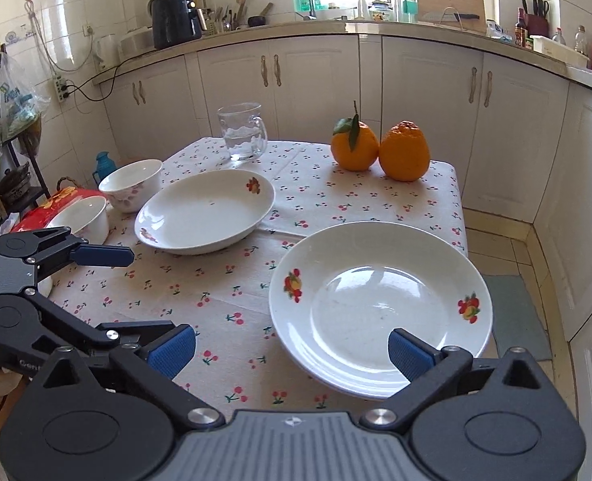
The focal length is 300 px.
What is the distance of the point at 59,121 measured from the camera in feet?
4.141

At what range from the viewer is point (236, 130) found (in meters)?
0.495

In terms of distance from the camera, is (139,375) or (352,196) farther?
(352,196)

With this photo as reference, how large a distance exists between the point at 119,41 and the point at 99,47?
0.443 ft

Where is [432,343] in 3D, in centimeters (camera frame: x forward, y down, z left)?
(21.3, 8.1, -10.9)

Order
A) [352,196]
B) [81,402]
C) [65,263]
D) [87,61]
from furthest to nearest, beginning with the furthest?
1. [87,61]
2. [352,196]
3. [65,263]
4. [81,402]

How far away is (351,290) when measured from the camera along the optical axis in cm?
26.7

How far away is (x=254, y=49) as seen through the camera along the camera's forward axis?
3.573 feet

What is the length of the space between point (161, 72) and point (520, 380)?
172.3 cm

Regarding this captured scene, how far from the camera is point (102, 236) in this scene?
35.3cm

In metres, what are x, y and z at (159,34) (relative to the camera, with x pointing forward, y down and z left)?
(1.155, -1.066, 0.687)

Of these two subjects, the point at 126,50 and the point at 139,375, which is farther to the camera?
the point at 126,50

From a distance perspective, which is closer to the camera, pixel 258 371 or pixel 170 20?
pixel 258 371

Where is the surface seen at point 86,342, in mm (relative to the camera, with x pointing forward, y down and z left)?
(132, 55, 118)

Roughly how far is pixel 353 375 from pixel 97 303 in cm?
27.9

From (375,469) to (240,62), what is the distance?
1407 mm

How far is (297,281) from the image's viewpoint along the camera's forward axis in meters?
0.258

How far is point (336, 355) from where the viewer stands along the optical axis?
21.5 centimetres

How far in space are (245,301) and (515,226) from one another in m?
1.330

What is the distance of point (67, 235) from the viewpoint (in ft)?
0.695

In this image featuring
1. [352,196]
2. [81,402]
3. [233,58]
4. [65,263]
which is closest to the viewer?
[81,402]

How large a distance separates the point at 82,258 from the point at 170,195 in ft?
0.687

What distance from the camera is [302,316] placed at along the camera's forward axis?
24.0 cm
